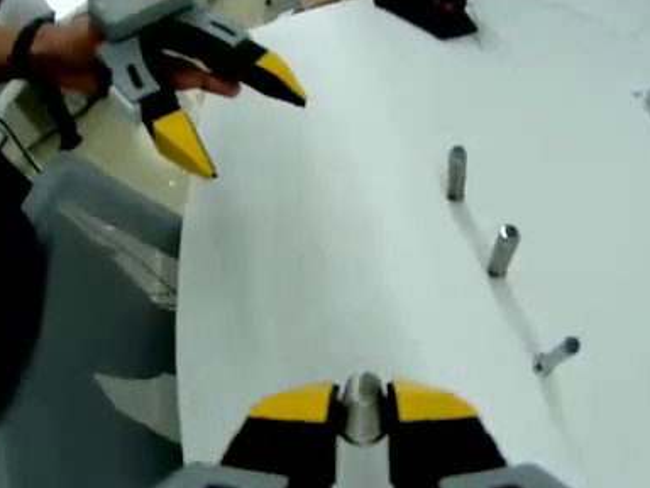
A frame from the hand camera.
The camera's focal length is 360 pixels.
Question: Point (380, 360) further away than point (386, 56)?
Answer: Nope

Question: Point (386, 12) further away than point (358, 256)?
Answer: Yep

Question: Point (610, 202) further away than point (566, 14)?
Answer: Nope

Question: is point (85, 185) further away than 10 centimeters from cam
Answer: Yep

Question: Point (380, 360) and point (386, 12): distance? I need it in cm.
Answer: Just about 57.5 centimeters.

